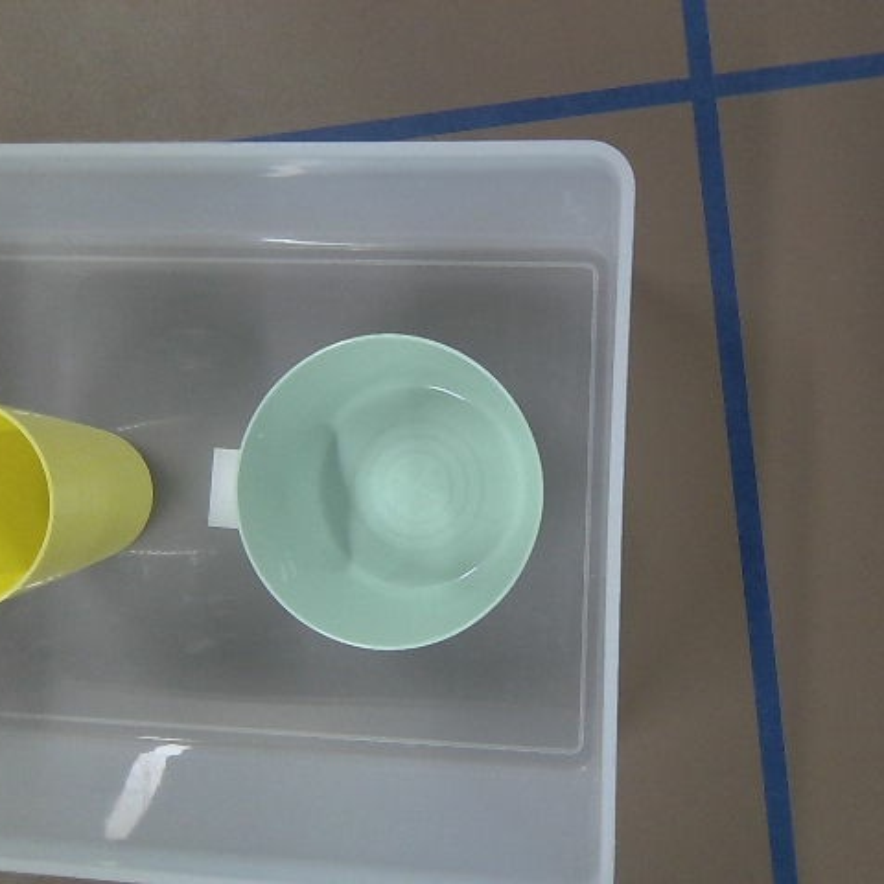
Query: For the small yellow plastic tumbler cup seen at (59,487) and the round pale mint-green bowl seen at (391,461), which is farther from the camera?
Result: I'd go with the round pale mint-green bowl.
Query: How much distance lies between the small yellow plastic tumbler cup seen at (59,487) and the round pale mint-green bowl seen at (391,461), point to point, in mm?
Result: Best guess: 124 mm.
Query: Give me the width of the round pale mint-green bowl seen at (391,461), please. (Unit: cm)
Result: Maybe 11.8 cm.
